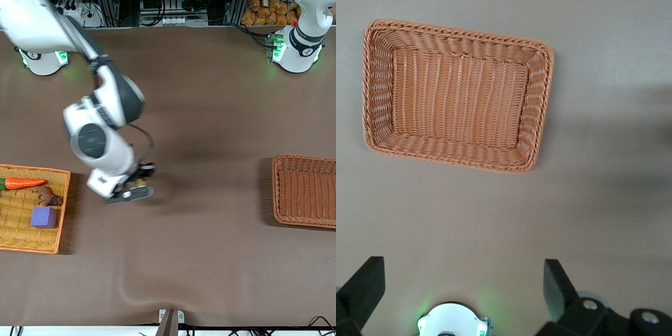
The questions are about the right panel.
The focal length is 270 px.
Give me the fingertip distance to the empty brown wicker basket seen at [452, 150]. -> Around 42.2 cm, I'd say.
